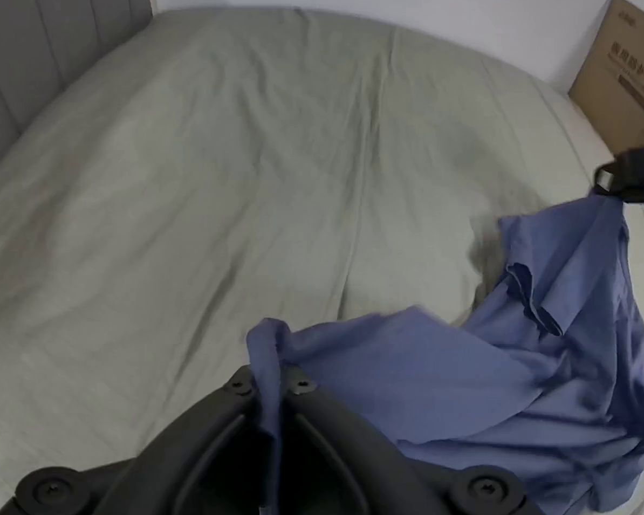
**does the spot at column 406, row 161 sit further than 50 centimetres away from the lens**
No

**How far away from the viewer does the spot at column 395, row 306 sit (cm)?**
Estimated at 27.2 centimetres.

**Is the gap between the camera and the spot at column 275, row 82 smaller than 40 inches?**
Yes

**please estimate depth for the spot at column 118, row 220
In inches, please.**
Close to 10.4 inches.

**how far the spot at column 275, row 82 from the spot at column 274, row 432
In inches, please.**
Around 19.0 inches.

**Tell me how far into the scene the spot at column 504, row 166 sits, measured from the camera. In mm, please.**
Close to 422 millimetres.

